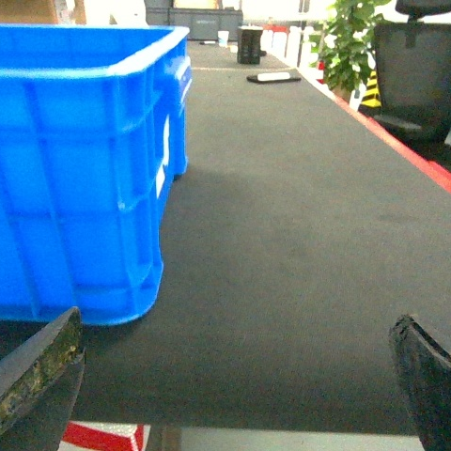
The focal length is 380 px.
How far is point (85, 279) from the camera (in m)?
0.249
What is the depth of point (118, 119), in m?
0.196
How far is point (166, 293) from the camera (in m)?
0.301
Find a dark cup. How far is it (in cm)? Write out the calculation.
Location: (250, 45)
Edge pixels: (238, 45), (261, 46)
Size in pixels = √((261 − 238)² + (46 − 45)²) = 23 px
Physical size ≈ 8.8 cm
Depth = focal length × physical size ÷ size in pixels = 380 × 8.8 ÷ 23 = 145.4 cm
